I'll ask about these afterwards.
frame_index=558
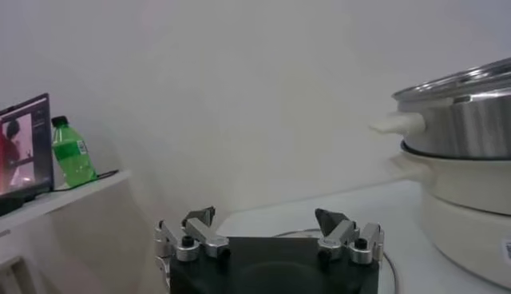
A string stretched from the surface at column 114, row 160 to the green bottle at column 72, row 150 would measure 24.0 cm.
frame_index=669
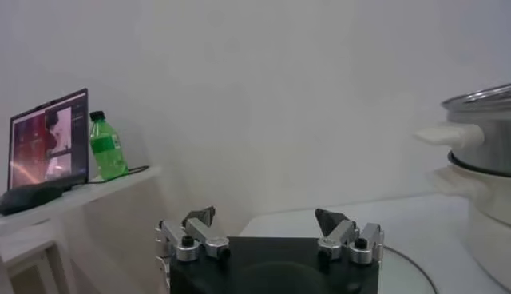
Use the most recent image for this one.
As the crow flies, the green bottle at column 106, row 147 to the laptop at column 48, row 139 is 29.8 cm.
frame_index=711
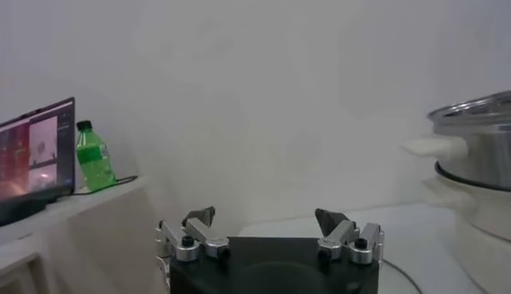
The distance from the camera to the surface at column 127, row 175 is 86.0 cm.
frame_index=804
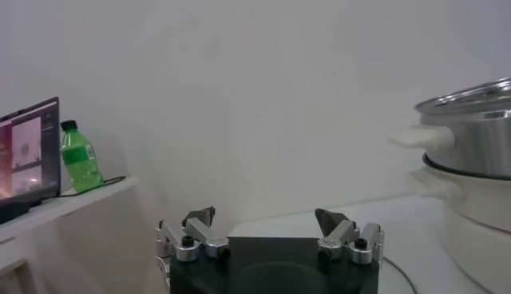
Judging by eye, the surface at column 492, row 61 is 52.1 cm from the camera.
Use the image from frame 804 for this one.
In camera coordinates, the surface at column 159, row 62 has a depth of 73.2 cm.
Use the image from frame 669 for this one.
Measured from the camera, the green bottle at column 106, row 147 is 62.4 cm away.
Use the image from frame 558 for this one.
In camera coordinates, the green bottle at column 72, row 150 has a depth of 60.3 cm.
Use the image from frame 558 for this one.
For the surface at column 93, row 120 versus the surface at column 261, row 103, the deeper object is the surface at column 93, row 120.
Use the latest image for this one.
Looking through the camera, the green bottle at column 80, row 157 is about 59.5 cm away.
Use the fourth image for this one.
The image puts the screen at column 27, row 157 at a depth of 69.9 cm.
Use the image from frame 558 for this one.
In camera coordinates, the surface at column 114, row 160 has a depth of 83.8 cm.
